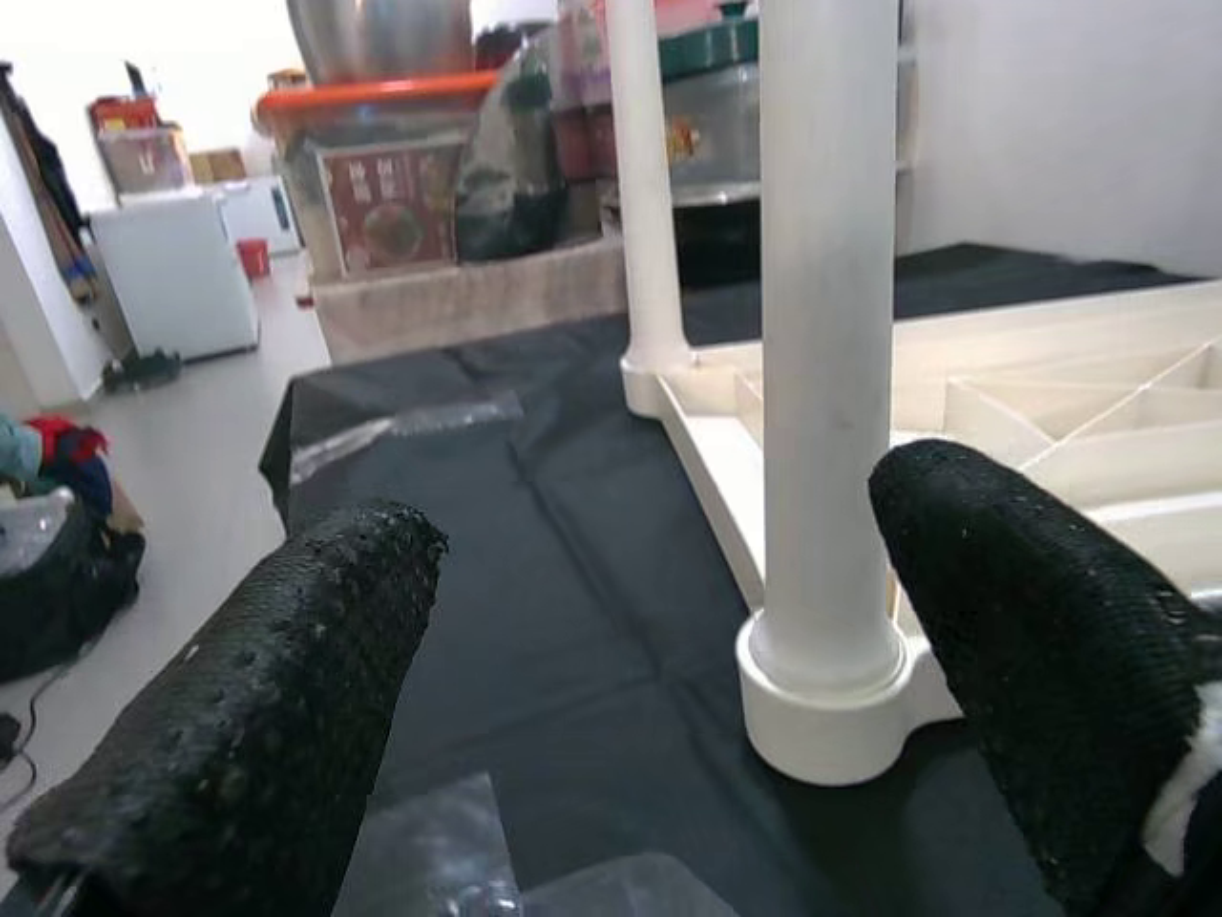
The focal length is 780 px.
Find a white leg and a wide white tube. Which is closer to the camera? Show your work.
White leg: at (659, 348), depth ≈ 52.6 cm
Wide white tube: at (825, 640), depth ≈ 23.1 cm
Comparison: 23.1 < 52.6
Answer: wide white tube
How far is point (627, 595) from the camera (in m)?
0.340
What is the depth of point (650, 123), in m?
0.480
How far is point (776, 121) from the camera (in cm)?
18.3
